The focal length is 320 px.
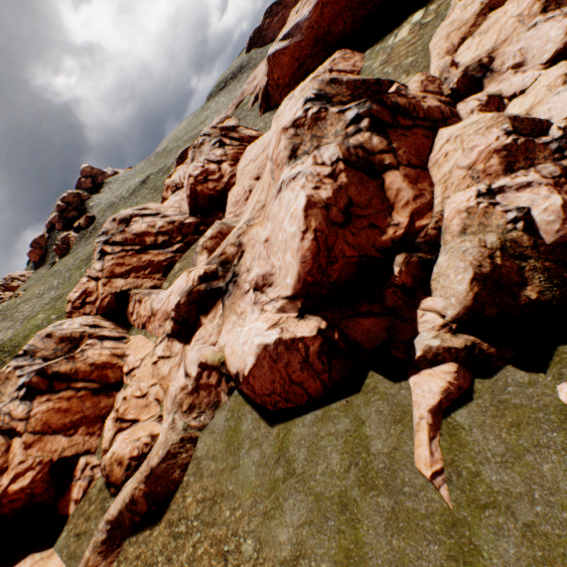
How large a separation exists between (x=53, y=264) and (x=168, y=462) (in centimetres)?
7151

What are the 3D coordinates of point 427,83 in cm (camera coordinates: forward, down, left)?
(1945, -1172, -843)

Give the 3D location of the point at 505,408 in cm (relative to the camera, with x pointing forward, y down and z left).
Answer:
(938, 365, -644)

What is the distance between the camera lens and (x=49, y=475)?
60.3ft

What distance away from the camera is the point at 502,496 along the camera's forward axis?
27.2 ft

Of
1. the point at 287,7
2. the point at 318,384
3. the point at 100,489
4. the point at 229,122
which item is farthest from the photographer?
the point at 287,7

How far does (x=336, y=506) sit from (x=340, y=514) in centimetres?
25

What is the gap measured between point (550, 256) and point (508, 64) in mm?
13707

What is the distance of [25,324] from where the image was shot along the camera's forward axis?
47478mm

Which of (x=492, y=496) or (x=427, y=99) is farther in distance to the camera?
(x=427, y=99)

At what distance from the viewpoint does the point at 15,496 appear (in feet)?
58.2

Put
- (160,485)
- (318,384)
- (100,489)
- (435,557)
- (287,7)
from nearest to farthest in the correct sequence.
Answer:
(435,557)
(318,384)
(160,485)
(100,489)
(287,7)

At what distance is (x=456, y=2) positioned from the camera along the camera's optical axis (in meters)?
26.1

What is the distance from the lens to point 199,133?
66943mm

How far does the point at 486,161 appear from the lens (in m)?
12.2

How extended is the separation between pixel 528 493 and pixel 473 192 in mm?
9718

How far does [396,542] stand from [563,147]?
44.9 feet

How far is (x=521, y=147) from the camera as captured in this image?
11623mm

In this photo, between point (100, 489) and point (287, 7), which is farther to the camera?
point (287, 7)

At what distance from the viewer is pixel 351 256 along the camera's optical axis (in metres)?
13.4

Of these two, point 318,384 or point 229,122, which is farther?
point 229,122

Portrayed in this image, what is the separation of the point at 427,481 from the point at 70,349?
87.9 feet

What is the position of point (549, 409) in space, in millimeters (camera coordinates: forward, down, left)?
(8860, 3463, -7244)
